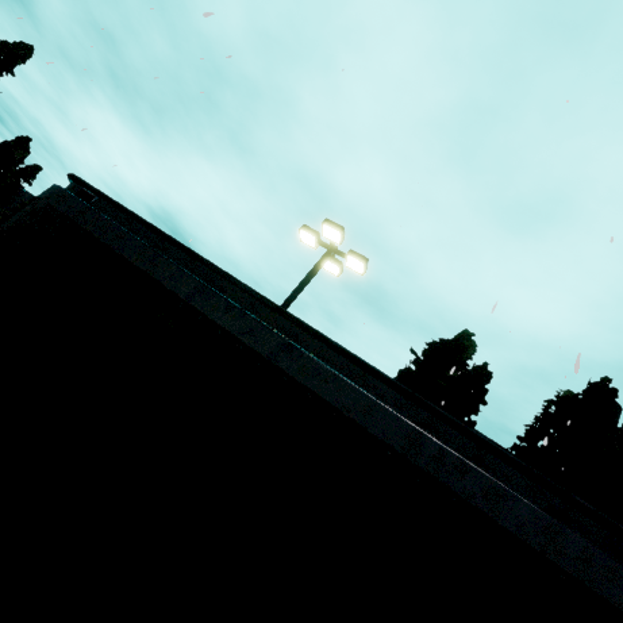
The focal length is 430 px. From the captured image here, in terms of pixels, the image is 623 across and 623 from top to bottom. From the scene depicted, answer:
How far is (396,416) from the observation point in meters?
1.53

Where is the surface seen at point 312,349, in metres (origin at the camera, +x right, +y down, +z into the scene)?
(0.00, 0.14, 1.70)

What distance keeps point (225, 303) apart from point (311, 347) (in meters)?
0.39

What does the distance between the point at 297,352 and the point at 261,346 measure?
0.14m

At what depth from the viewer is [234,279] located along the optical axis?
180 cm

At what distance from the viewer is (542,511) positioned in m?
1.40

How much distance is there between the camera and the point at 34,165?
63161 mm

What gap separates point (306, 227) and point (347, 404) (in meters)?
12.4

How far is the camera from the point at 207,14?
257 centimetres

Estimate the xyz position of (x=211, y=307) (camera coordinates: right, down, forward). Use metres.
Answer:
(-0.41, -0.02, 1.75)

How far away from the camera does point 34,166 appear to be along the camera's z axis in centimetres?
6312

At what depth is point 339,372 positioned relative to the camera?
1.66 metres

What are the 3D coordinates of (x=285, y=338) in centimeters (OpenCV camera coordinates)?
(-10, 10, 168)

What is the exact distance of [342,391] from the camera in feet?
5.17

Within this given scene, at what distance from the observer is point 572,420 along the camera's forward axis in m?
16.6
